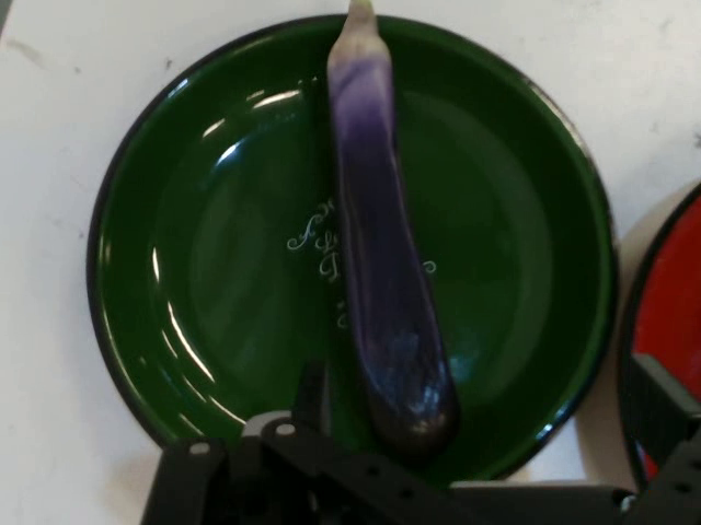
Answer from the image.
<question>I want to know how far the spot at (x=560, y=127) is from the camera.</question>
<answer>The range from the camera to the spot at (x=560, y=127) is 295 millimeters.</answer>
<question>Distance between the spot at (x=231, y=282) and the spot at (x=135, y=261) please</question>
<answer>The actual distance between the spot at (x=231, y=282) and the spot at (x=135, y=261) is close to 44 millimeters.</answer>
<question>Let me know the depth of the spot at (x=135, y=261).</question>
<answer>The camera is separated from the spot at (x=135, y=261) by 300 millimeters.</answer>
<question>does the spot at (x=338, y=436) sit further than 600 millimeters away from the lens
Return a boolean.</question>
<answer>False</answer>
